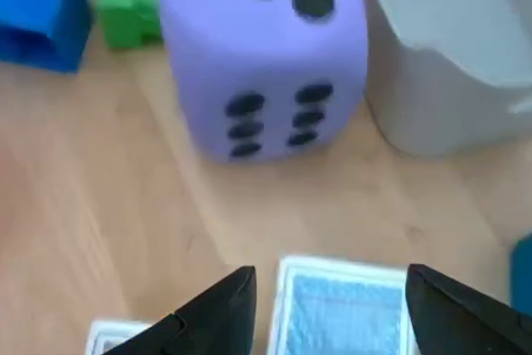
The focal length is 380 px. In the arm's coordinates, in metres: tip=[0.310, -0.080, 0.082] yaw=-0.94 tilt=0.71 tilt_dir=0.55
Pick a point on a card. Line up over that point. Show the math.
Card: at (341, 342)
Where the gripper would land: (306, 305)
Offset right in the image ≈ 0.016 m
Offset up in the image ≈ -0.015 m
Image right, in the arm's axes = (cos(yaw), sin(yaw)) = (cos(-0.94), sin(-0.94)) = (0.590, -0.808)
Image up, in the arm's axes = (-sin(yaw), cos(yaw)) = (0.808, 0.590)
Move = offset right × image right + offset up × image up = 0.016 × (0.590, -0.808) + (-0.015) × (0.808, 0.590) = (-0.003, -0.022) m
Goal = tip + move = (0.310, -0.080) + (-0.003, -0.022) = (0.307, -0.102) m
Length of the move = √((-0.003)² + (-0.022)²) = 0.022 m
Lined up already (within 0.02 m)? 0.022 ≥ 0.02, so no
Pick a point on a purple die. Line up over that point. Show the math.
Purple die: at (266, 65)
Where the gripper would land: (306, 305)
Offset right in the image ≈ -0.021 m
Offset up in the image ≈ 0.077 m
Image right, in the arm's axes = (cos(yaw), sin(yaw)) = (cos(-0.94), sin(-0.94)) = (0.590, -0.808)
Image up, in the arm's axes = (-sin(yaw), cos(yaw)) = (0.808, 0.590)
Move = offset right × image right + offset up × image up = -0.021 × (0.590, -0.808) + 0.077 × (0.808, 0.590) = (0.050, 0.062) m
Goal = tip + move = (0.310, -0.080) + (0.050, 0.062) = (0.360, -0.018) m
Length of the move = √(0.050² + 0.062²) = 0.080 m
Lined up already (within 0.02 m)? 0.080 ≥ 0.02, so no
